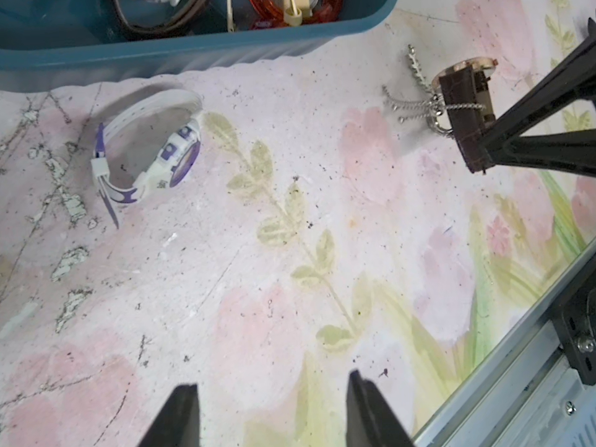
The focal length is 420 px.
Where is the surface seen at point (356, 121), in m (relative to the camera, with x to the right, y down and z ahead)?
(0.040, -0.068, 0.286)

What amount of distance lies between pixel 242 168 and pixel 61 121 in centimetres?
9.7

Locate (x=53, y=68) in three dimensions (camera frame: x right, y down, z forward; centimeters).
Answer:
(-8.6, -5.1, 13.6)

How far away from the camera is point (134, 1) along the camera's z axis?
8.21 inches

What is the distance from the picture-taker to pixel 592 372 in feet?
1.25

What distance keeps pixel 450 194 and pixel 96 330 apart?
0.26 meters

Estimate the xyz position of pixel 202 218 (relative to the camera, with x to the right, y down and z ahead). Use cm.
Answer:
(-5.3, -0.4, 22.7)

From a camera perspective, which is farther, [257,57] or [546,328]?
[546,328]

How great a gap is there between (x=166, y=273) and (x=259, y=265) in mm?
53

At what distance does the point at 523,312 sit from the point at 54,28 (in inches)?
15.03

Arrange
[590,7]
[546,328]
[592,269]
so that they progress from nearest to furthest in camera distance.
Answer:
[546,328], [592,269], [590,7]

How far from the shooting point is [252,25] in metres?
0.24

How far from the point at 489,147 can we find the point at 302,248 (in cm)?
12.4

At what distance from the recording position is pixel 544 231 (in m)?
0.39

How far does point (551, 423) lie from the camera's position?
36.0 centimetres

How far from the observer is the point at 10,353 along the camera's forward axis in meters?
0.18

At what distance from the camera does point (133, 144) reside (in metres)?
0.21

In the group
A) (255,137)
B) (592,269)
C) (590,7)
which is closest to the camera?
(255,137)

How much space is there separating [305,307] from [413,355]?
0.298 ft

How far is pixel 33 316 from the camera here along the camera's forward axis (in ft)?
0.61

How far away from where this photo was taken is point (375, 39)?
0.986ft

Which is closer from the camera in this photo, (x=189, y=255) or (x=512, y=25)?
(x=189, y=255)

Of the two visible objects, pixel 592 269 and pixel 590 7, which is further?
pixel 590 7
